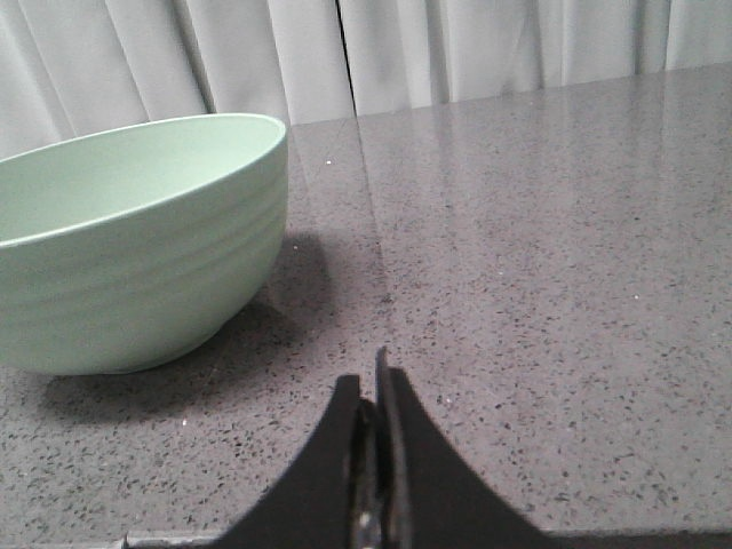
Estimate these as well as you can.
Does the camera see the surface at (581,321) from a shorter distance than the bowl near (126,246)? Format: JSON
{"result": false}
